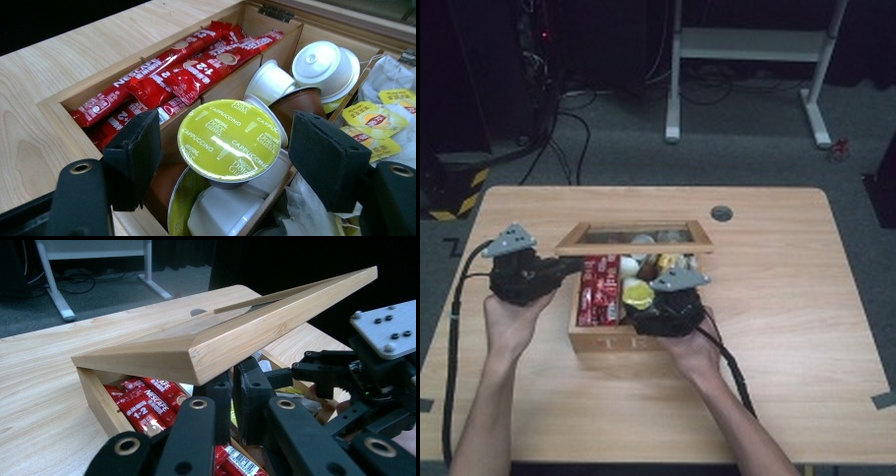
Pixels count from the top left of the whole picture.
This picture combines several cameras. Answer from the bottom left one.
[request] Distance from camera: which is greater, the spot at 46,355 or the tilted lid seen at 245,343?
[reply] The spot at 46,355
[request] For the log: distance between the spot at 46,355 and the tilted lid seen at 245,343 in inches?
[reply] 14.3in
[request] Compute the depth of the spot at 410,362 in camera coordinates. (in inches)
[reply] 6.2in
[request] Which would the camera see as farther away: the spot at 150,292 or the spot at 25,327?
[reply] The spot at 150,292
